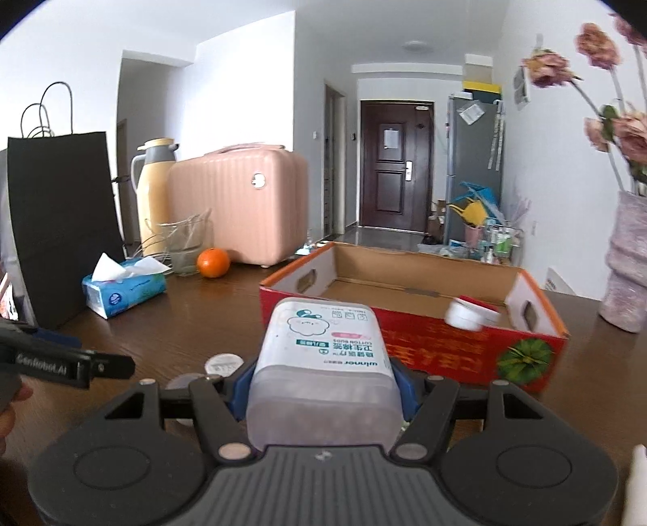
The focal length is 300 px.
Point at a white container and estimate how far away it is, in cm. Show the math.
Position in the image: (324, 386)
Edge pixels: (254, 373), (393, 374)
Apparent span = √((393 − 254)² + (374 − 373)²) = 139 px
Actual span ≈ 5.1 cm
Depth = focal length × actual span ÷ apparent span = 300 × 5.1 ÷ 139 = 11.0 cm
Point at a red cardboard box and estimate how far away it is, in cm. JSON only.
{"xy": [409, 291], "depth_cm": 49.1}
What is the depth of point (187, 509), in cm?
3.7
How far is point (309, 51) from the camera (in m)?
2.475
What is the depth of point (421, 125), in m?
3.938
